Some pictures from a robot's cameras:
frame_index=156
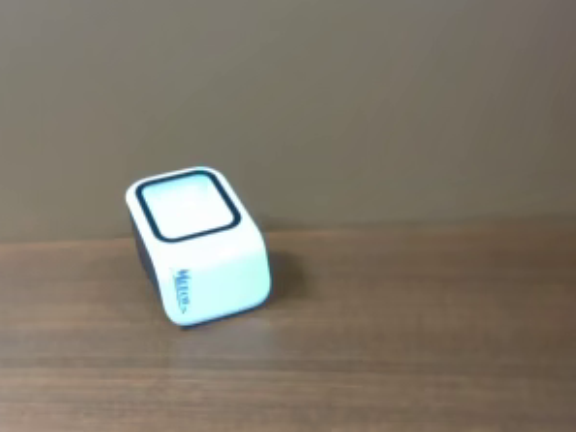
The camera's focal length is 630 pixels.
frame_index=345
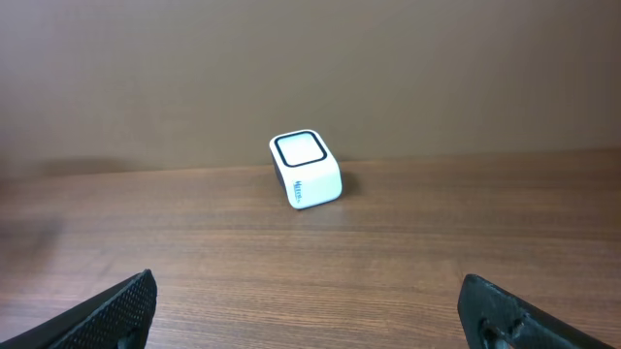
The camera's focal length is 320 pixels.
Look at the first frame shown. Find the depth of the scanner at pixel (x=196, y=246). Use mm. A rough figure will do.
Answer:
I'd say 479mm.
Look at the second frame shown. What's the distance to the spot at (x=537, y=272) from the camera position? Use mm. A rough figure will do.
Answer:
322mm from the camera.
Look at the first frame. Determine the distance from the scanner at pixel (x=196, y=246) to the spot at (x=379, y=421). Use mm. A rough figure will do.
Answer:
About 188mm, straight-line.
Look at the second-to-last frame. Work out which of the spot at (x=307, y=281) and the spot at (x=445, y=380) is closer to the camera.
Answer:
That would be the spot at (x=445, y=380).
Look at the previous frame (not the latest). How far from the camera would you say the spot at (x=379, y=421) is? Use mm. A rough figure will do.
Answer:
376mm, roughly.
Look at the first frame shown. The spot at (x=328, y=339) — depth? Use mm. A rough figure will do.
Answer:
It's roughly 457mm from the lens.
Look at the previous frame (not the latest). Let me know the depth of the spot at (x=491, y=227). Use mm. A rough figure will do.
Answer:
Depth: 609mm.
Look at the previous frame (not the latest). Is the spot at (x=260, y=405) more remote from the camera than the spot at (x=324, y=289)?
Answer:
No
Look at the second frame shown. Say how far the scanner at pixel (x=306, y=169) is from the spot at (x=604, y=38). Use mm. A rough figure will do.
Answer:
My estimate is 486mm.
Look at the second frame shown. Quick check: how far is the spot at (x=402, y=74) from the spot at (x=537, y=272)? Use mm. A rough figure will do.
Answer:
About 358mm, straight-line.
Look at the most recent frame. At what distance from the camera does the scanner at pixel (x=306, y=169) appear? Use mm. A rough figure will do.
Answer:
I'd estimate 486mm.
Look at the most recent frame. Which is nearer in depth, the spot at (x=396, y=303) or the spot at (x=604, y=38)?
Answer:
The closer one is the spot at (x=396, y=303).
